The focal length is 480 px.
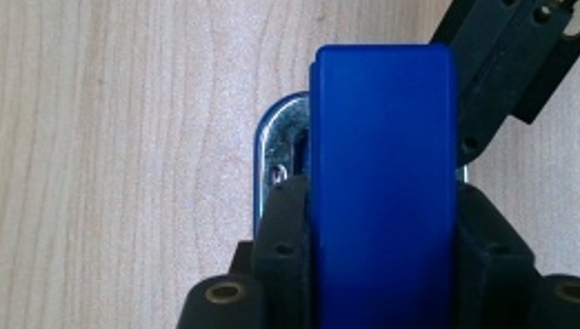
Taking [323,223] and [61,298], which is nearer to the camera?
[323,223]

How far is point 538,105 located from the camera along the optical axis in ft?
0.305

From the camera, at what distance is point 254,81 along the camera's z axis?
0.142 metres

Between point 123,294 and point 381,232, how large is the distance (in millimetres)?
94

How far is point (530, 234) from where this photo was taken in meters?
0.131

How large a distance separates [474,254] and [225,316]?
0.034 metres

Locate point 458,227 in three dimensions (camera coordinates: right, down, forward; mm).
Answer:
(25, 9, 70)

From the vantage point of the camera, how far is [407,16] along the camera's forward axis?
0.142 m

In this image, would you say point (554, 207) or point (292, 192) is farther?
point (554, 207)

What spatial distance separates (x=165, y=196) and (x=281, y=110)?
0.164 feet

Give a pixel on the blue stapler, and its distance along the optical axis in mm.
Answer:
(383, 245), 69 mm

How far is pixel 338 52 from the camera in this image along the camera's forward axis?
0.071 m

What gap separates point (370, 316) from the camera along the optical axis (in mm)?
69

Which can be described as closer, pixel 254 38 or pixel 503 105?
pixel 503 105

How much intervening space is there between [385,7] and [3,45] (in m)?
0.113

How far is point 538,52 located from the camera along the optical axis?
8.4cm

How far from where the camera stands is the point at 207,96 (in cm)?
14.2

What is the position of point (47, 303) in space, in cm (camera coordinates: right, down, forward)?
(-6.8, 3.9, 13.7)
